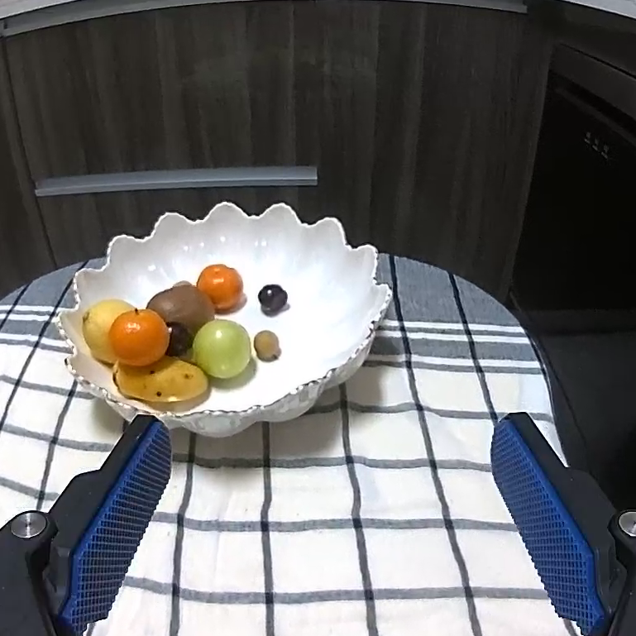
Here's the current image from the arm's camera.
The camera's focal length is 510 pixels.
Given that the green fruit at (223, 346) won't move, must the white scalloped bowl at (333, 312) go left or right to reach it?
Left.
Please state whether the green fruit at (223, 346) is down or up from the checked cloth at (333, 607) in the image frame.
Up.
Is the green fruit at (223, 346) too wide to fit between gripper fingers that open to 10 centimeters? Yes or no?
No.
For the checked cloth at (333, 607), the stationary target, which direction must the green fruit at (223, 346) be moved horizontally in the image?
Right.
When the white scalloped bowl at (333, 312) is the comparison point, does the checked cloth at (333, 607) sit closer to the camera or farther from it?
Closer.
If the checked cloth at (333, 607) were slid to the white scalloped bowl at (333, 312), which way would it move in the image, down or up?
Up.
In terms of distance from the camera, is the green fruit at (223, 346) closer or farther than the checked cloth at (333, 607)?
Farther.
